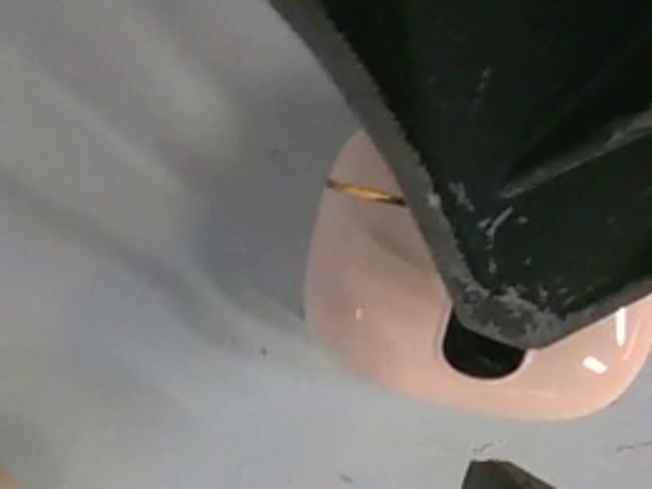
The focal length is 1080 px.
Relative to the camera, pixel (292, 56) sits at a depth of one hundred seventy-nine millimetres.
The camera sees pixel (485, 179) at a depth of one hundred nineteen millimetres.
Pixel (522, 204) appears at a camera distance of one hundred twenty-two millimetres.
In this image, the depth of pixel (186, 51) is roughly one hundred seventy-seven millimetres.
